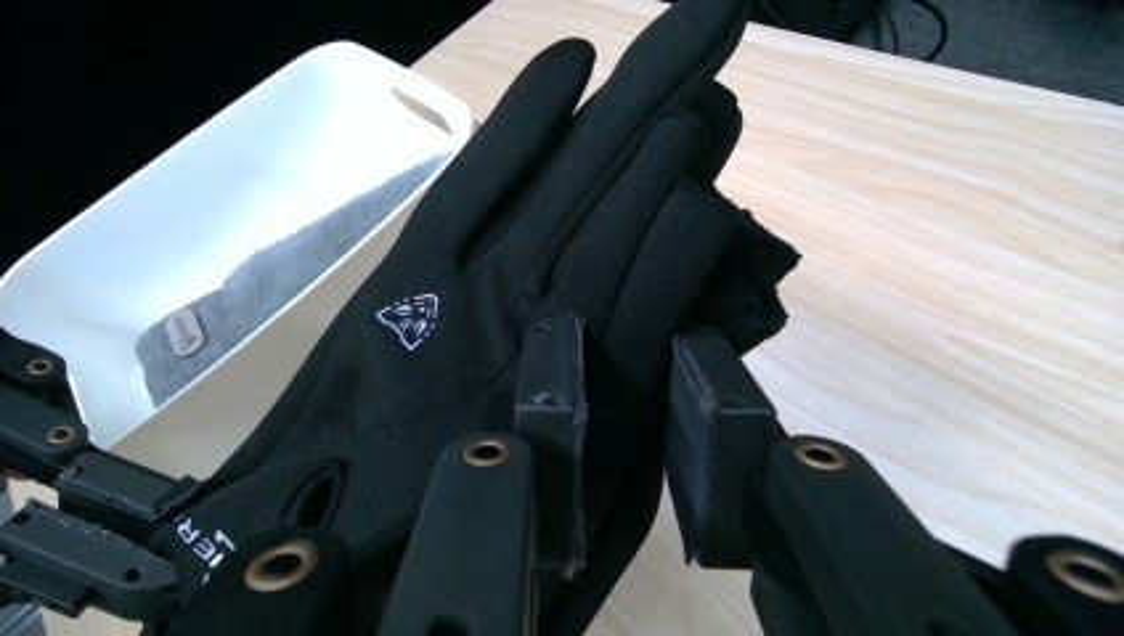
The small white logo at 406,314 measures 1 cm across.
